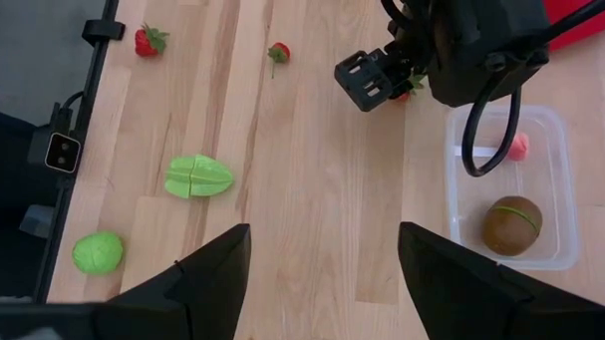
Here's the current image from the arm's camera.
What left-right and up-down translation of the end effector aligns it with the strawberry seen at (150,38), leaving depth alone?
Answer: left: 19.7 centimeters, up: 8.4 centimeters
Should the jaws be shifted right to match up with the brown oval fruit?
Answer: yes
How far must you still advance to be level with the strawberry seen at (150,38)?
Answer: 36.6 centimeters
